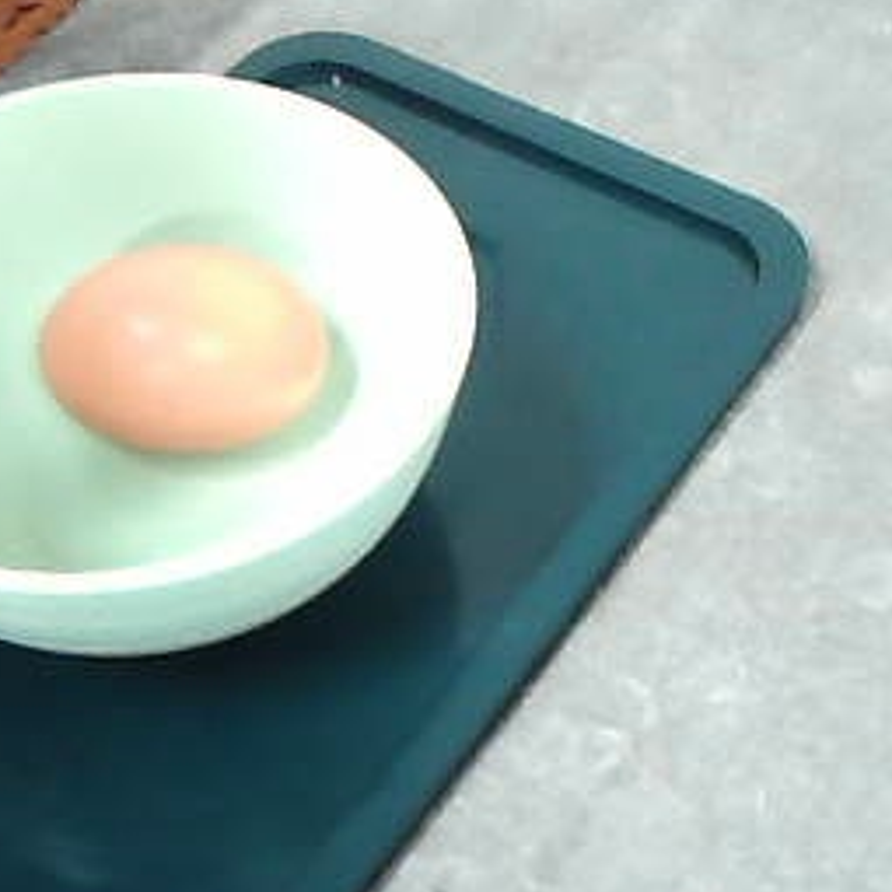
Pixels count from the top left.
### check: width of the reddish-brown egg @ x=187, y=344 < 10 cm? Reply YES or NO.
YES

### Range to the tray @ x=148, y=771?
30.5 cm

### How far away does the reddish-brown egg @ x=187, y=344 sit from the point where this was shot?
31.7 cm

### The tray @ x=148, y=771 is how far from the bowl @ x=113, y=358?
8.4 cm

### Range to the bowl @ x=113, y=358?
32.0 cm

